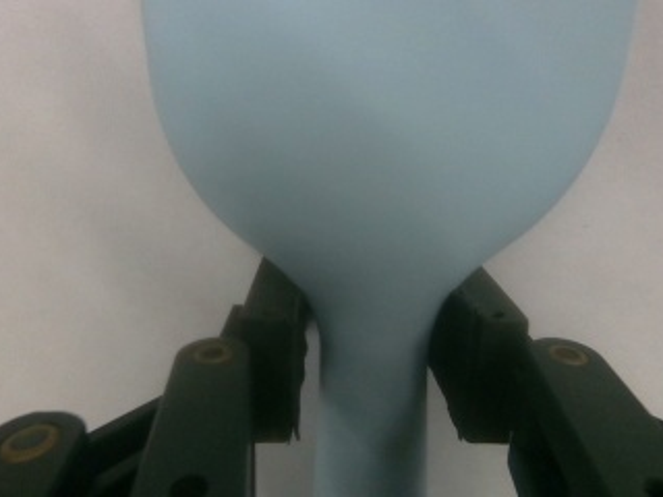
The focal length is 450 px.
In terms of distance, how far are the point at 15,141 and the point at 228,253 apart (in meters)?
0.055

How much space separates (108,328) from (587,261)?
11.8cm

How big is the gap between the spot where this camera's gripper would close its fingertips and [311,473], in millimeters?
55

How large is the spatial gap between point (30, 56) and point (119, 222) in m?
0.041

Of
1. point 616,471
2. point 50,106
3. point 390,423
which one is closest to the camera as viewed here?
point 616,471

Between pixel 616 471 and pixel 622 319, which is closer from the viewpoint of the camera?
pixel 616 471

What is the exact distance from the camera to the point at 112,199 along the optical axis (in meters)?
0.105

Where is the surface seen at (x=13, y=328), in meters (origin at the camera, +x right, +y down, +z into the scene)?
(-0.079, 0.020, 0.110)

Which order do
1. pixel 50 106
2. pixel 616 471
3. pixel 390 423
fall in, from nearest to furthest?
pixel 616 471
pixel 390 423
pixel 50 106

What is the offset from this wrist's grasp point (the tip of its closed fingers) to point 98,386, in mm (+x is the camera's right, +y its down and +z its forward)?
(-67, 29, 1)

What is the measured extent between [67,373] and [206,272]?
0.148 ft

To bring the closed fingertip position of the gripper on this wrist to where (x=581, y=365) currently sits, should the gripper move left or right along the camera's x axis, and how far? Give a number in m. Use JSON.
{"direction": "right", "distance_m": 0.029}

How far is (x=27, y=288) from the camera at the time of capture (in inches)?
4.25

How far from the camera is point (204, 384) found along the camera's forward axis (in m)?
0.060

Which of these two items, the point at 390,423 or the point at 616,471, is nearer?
the point at 616,471

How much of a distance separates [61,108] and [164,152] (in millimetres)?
25

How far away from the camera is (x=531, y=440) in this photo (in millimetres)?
62

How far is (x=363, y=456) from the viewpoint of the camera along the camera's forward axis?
0.264 feet

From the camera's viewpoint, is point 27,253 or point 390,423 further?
point 27,253

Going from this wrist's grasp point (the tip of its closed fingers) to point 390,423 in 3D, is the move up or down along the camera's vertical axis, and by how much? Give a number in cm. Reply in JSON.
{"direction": "down", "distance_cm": 2.5}

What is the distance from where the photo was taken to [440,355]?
0.265 ft

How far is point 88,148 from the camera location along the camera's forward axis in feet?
0.335

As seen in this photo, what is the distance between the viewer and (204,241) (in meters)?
0.107

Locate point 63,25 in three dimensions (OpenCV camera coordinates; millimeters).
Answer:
(-59, -49, 97)

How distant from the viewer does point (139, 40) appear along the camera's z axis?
9.8 cm

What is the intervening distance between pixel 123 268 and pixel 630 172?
0.122 m

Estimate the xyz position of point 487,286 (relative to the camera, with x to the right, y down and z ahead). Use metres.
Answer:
(0.027, 0.007, 0.079)
